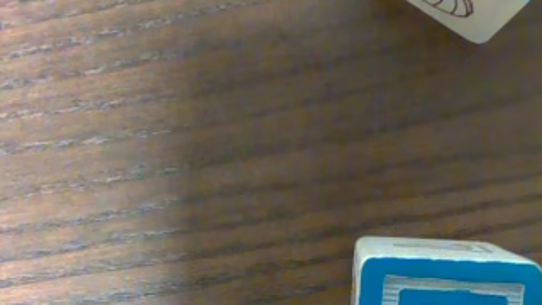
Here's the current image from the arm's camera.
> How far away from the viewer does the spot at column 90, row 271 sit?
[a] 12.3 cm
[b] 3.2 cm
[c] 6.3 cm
[a]
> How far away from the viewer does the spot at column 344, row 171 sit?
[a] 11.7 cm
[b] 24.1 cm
[a]
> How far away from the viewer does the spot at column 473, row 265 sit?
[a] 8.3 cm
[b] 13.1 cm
[a]
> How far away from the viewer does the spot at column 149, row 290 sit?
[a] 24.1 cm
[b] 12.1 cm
[b]
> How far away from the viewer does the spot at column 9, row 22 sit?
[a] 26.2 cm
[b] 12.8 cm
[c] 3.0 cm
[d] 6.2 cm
[b]
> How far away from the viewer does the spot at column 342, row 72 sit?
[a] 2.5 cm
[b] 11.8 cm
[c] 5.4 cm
[b]
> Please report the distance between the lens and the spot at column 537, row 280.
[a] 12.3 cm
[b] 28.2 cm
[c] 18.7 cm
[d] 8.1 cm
[d]
